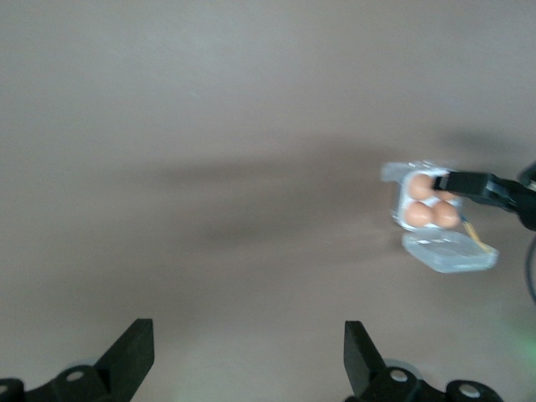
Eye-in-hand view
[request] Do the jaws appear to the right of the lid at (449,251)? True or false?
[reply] False.
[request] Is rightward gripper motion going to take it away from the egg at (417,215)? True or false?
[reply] False.
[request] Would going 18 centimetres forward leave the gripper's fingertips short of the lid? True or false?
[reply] True.
